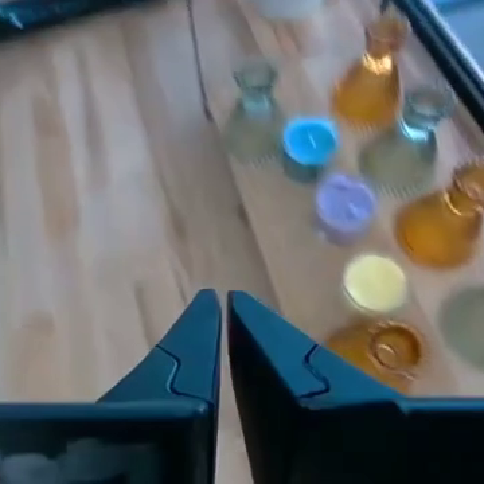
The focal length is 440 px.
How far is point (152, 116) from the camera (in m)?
0.55
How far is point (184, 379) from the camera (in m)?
0.06
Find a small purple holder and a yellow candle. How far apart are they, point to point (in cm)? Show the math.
Small purple holder: pixel (346, 200), depth: about 37.3 cm
Yellow candle: pixel (375, 280), depth: about 35.0 cm
Offset in the image plane: about 6.8 cm
Depth offset = 37.3 - 35.0 = 2.3 cm
Distance = sqrt(offset in the image plane^2 + depth offset^2) = sqrt(6.8^2 + 2.3^2) = 7.2 cm
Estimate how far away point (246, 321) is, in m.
0.09
